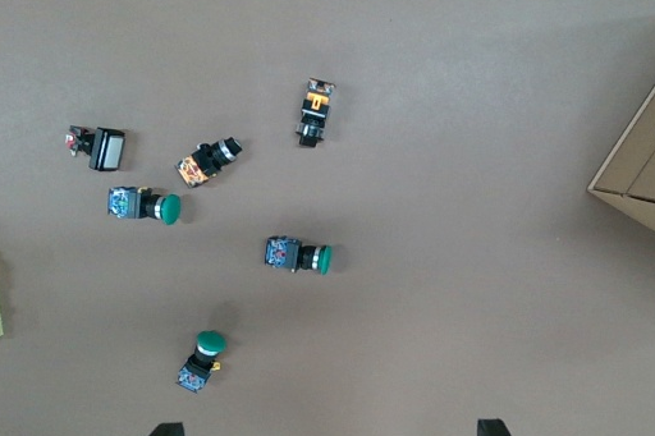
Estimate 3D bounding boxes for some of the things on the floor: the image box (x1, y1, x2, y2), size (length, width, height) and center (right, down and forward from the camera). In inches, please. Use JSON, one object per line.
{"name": "small bottle with black cap", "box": [65, 125, 125, 171], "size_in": [2.6, 1.9, 1.4], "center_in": [-11.0, -3.3, 24.5]}
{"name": "small bottle with teal cap", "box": [107, 187, 182, 225], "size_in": [3.4, 1.5, 1.3], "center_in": [-8.7, -0.7, 24.8]}
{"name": "small bottle with teal cap", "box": [265, 235, 333, 275], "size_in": [3.1, 1.6, 1.2], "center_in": [-1.4, 1.7, 24.5]}

